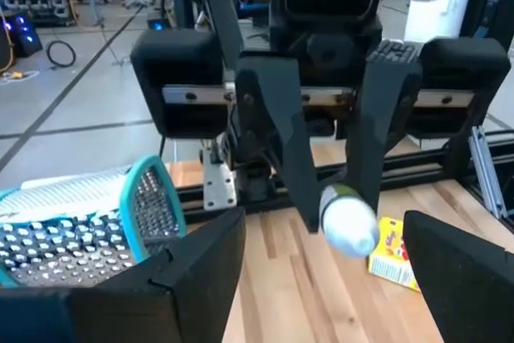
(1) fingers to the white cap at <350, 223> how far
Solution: The fingertips are 14 millimetres from the white cap at <350, 223>.
